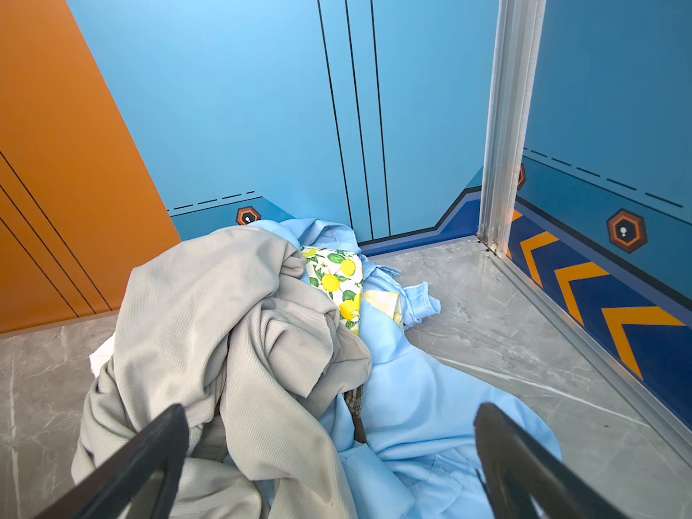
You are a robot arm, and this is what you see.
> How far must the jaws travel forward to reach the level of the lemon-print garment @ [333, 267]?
10 in from the fingertips.
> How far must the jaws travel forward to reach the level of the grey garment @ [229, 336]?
5 in from the fingertips.
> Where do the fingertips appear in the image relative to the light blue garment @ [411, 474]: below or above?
In the image, the fingertips are above the light blue garment @ [411, 474].
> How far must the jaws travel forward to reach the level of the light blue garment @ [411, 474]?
3 in from the fingertips.
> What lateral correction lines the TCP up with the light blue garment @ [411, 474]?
Close to 3 in to the right.
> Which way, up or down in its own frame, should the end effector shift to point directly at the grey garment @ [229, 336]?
It's down in the gripper's frame.
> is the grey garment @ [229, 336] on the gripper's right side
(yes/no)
No.
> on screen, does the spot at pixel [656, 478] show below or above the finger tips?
The spot at pixel [656, 478] appears below the finger tips in the picture.
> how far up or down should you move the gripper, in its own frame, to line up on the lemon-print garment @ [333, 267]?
Shift 4 in down.
